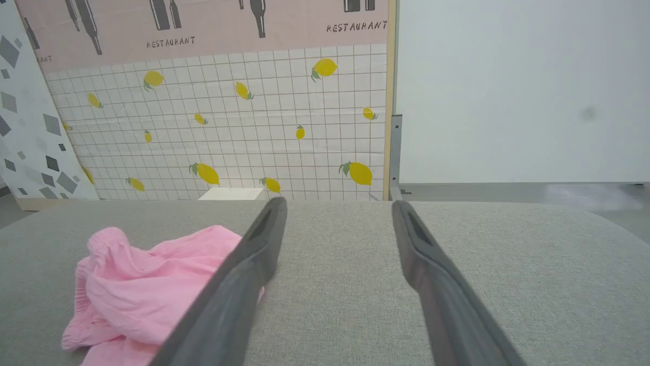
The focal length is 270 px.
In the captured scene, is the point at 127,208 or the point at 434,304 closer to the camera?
the point at 434,304

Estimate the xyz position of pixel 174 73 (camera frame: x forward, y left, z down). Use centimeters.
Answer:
(88.7, 50.0, -36.5)

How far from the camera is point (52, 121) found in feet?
3.396

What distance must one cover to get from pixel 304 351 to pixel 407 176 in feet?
3.136

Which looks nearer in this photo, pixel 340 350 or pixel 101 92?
pixel 340 350

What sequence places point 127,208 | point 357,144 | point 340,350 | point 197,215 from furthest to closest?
point 357,144 → point 127,208 → point 197,215 → point 340,350

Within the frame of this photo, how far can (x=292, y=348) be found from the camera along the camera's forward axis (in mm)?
220

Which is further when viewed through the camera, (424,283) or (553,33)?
(553,33)

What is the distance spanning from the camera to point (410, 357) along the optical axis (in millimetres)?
207

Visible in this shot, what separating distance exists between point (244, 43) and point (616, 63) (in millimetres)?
1199

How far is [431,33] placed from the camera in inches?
33.79

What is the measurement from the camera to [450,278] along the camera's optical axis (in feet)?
0.234

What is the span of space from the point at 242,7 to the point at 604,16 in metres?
1.109

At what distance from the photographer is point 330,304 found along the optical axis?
0.255 metres

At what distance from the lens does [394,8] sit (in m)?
0.726

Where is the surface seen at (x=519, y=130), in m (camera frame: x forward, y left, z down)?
(0.946, -0.703, -0.189)

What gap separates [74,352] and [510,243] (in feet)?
1.524

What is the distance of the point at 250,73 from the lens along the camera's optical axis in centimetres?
85.2

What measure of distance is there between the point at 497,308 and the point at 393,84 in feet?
2.334

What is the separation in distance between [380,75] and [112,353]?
81.9 centimetres

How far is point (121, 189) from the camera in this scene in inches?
45.14

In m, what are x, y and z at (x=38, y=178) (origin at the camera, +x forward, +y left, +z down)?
(1.194, 1.321, -0.019)

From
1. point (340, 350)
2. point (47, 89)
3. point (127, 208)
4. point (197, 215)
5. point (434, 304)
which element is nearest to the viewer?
point (434, 304)
